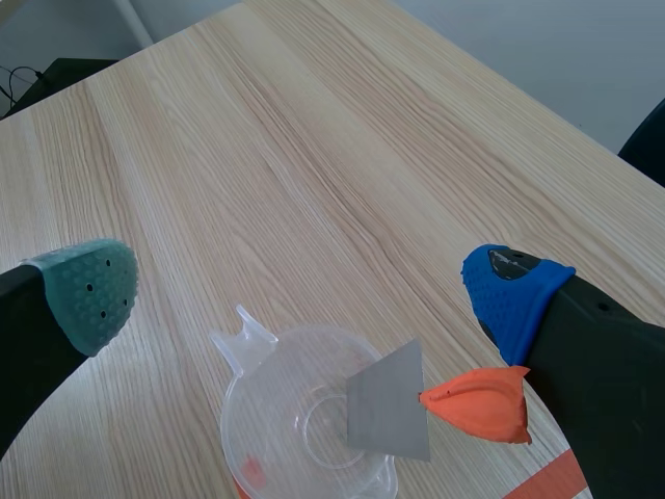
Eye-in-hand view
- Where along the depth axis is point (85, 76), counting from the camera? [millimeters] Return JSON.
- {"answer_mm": 993}
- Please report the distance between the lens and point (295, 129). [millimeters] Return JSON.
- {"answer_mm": 447}
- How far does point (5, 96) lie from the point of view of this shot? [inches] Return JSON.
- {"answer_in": 41.4}
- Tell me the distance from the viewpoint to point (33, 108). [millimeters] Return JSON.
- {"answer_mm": 533}
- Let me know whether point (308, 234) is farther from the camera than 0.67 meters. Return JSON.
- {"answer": false}
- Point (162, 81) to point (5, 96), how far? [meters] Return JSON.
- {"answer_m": 0.849}
